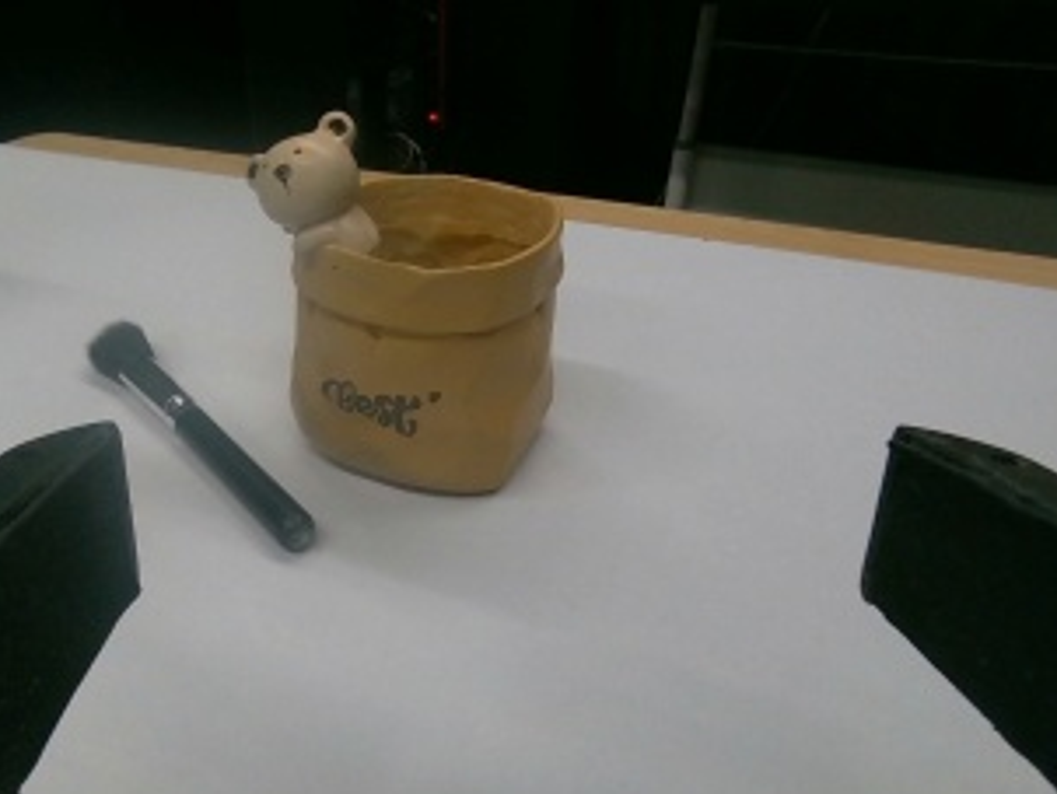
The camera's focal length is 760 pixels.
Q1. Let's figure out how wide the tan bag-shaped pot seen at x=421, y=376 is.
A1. About 0.073 meters, judging by the image.

